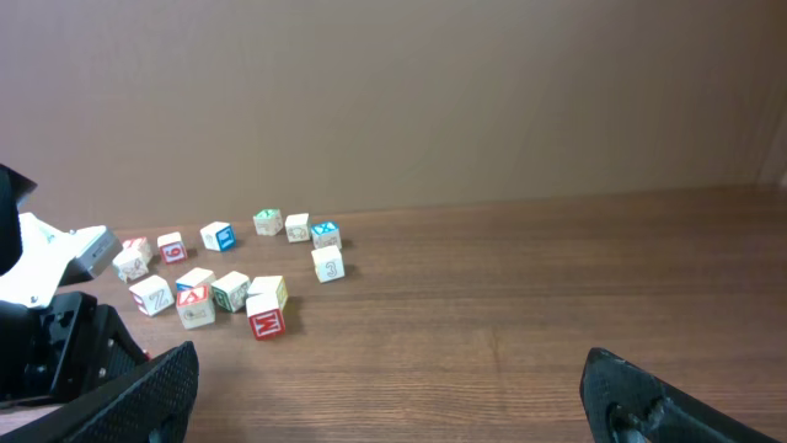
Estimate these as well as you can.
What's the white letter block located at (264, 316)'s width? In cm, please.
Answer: Approximately 3.0 cm.
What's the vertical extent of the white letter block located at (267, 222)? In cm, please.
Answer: It's 2.9 cm tall.
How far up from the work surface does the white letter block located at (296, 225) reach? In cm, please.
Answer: It's 3.0 cm tall.
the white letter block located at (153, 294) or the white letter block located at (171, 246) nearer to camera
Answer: That would be the white letter block located at (153, 294).
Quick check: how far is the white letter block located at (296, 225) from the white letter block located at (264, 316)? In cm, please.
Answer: Just about 19.6 cm.
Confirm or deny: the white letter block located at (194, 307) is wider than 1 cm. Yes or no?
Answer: yes
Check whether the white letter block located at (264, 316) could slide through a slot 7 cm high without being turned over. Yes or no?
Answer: yes
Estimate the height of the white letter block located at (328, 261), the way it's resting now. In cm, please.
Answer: I'd say 3.0 cm.
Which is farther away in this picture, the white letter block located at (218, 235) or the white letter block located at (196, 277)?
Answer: The white letter block located at (218, 235) is deeper.
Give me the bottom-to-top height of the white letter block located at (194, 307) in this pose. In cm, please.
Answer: It stands 3.0 cm high.
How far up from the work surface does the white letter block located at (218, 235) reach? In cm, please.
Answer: It's 2.9 cm tall.
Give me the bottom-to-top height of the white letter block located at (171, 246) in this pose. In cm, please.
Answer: Its top is 2.8 cm up.
